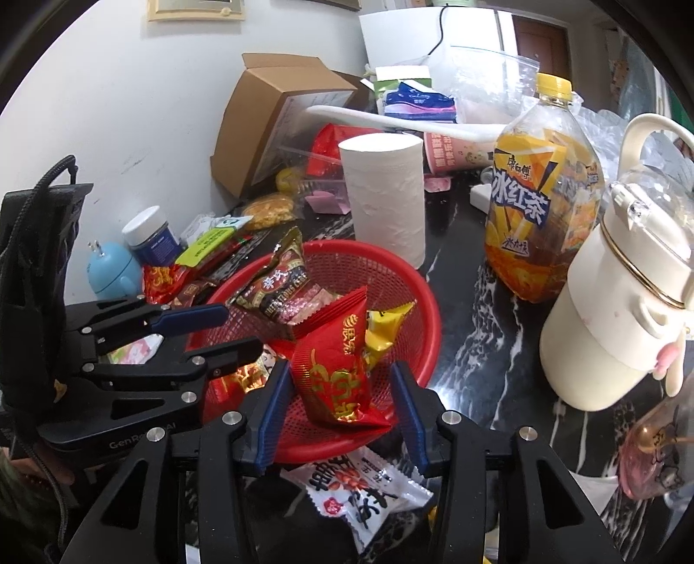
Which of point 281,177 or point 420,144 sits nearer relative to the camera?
point 420,144

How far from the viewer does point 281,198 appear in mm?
397

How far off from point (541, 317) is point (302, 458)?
224 millimetres

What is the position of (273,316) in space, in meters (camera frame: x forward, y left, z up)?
(0.195, 0.050, -0.015)

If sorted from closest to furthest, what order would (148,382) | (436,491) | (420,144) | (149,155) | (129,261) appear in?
(148,382) → (436,491) → (420,144) → (129,261) → (149,155)

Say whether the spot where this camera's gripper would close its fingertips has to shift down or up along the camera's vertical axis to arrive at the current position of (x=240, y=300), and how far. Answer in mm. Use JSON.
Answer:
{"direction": "up", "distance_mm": 33}

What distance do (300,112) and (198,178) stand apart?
22.6 cm

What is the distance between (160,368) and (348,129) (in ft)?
1.33

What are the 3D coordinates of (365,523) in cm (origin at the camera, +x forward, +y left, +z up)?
(9.9, -1.2, -11.6)

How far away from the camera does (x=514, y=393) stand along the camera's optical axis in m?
0.16

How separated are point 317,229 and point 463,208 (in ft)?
0.69

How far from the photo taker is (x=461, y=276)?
0.815 feet

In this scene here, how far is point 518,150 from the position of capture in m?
0.14

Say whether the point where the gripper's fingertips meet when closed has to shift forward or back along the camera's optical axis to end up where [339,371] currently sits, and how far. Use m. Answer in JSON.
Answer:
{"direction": "back", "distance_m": 0.029}

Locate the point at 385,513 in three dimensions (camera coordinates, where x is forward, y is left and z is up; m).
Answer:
(0.103, -0.023, -0.111)

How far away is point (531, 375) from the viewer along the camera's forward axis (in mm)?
162

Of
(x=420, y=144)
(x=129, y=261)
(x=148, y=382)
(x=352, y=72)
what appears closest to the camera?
(x=148, y=382)

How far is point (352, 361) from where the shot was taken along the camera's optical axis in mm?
101

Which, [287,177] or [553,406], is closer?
[553,406]

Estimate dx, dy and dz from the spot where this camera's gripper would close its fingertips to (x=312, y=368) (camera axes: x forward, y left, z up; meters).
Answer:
(-0.026, 0.013, 0.008)

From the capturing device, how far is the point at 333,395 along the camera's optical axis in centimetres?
10.1

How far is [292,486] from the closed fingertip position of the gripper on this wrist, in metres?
0.10

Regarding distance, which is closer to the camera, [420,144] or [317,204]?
[420,144]

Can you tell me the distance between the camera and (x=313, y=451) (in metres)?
0.11

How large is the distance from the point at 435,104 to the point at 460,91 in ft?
0.29

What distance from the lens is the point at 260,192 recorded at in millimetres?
472

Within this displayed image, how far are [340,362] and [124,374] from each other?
0.328 feet
